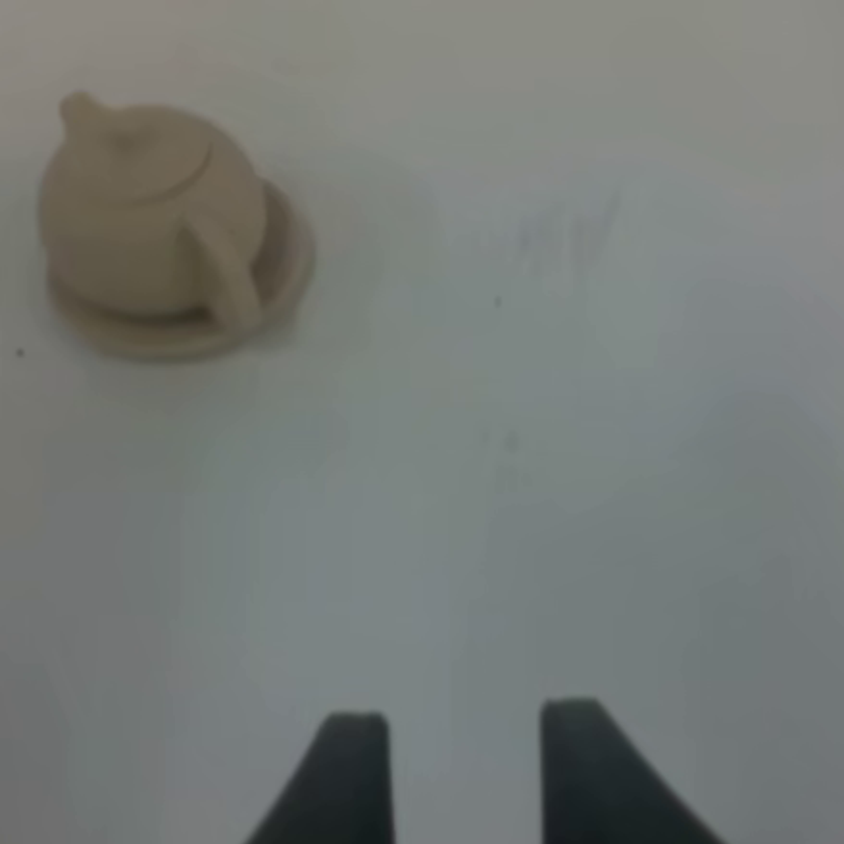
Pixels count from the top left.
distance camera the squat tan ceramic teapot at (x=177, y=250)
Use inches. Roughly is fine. about 17 inches
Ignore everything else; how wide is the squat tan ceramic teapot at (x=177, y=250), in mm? about 106 millimeters
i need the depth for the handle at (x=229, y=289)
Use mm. about 442 millimeters
